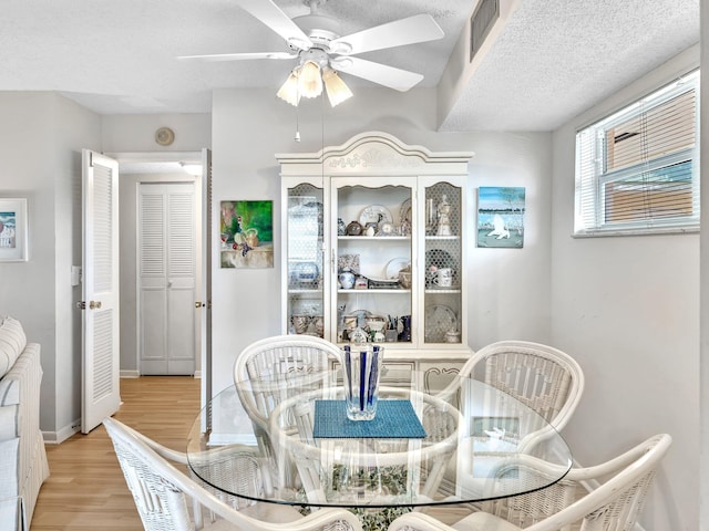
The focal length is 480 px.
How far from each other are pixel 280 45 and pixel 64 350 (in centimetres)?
272

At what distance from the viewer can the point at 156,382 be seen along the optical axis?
5113mm

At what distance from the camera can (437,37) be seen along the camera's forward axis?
1857 millimetres

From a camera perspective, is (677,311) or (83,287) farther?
(83,287)

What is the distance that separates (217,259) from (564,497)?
2.66 meters

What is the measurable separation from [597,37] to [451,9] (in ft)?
2.33

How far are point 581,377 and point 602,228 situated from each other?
40.8 inches

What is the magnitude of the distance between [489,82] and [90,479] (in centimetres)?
318

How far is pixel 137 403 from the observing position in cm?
437

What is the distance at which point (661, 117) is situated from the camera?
2.18 m

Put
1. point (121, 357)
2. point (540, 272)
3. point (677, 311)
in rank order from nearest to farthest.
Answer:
point (677, 311) < point (540, 272) < point (121, 357)

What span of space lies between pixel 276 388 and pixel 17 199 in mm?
2670

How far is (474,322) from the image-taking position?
3.44m

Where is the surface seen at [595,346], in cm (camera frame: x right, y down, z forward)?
(136, 46, 272)

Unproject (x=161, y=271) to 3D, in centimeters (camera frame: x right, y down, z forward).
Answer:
(-218, 7, 543)

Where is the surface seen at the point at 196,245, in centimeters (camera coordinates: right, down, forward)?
(-177, -23, 541)

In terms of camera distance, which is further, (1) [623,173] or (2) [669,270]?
(1) [623,173]

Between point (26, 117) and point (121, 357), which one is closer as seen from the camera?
point (26, 117)

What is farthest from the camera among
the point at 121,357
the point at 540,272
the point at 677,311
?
the point at 121,357

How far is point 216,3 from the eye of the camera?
2.24m

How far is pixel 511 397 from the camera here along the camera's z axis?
2107 mm

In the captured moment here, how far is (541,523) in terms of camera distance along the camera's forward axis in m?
1.04

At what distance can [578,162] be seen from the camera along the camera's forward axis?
9.91 ft
